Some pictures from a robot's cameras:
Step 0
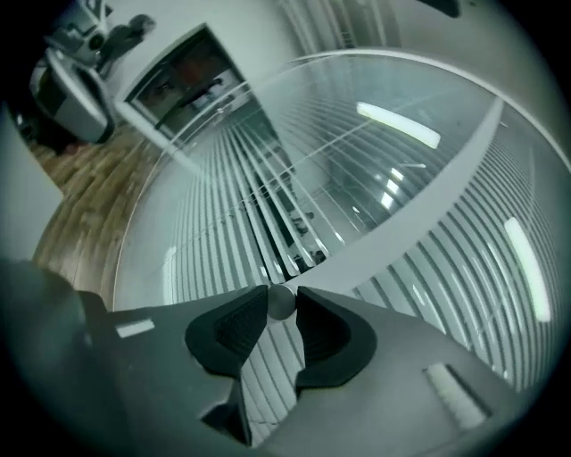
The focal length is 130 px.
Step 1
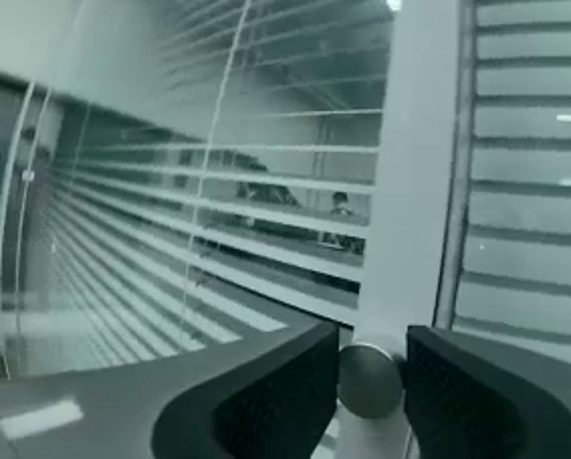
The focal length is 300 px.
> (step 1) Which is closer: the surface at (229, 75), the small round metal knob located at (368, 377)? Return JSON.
{"value": "small round metal knob located at (368, 377)"}
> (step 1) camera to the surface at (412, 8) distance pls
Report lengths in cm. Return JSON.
{"value_cm": 12.7}
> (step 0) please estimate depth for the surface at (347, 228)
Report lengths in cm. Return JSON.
{"value_cm": 15.1}
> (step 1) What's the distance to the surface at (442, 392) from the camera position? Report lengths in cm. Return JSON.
{"value_cm": 7.7}
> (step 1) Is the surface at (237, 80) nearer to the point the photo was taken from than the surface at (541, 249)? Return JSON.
{"value": false}
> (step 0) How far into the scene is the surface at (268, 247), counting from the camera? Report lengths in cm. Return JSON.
{"value_cm": 18.4}
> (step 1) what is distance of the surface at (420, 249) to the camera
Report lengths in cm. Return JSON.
{"value_cm": 11.9}
